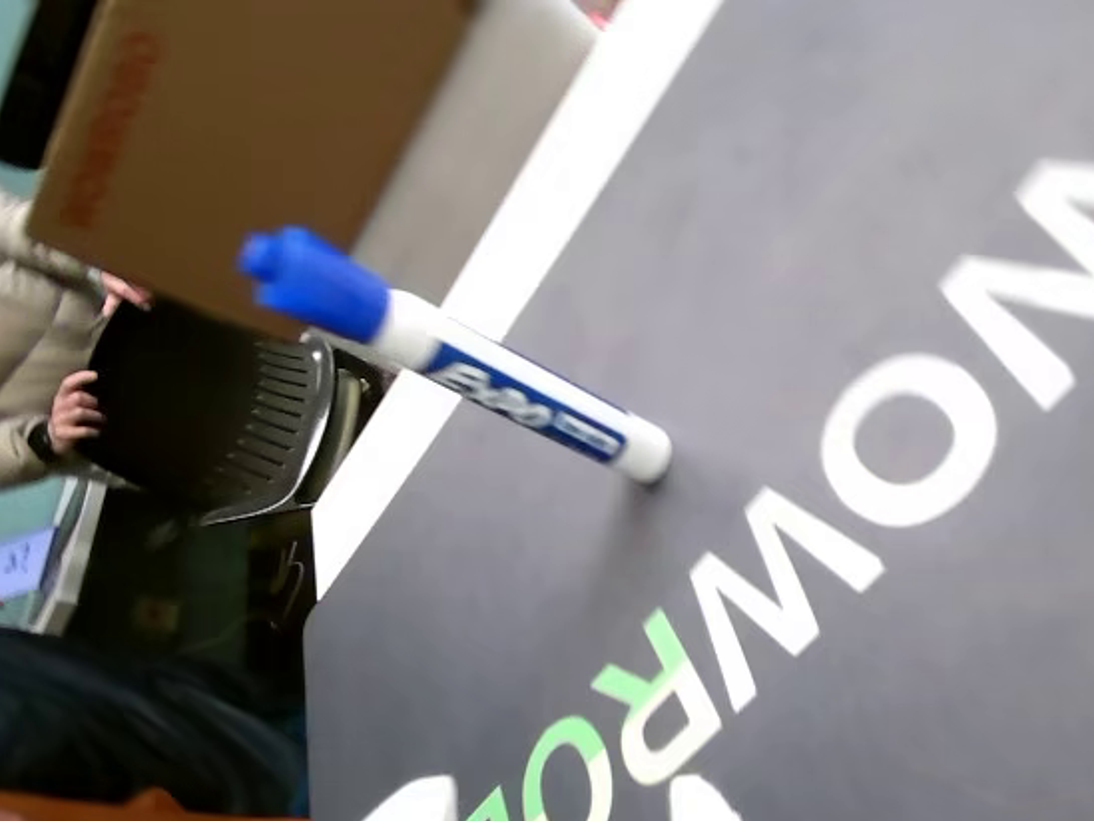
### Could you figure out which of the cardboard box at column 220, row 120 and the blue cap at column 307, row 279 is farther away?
The cardboard box, I'd say.

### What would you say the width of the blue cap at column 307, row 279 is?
Somewhere near 1.7 cm.

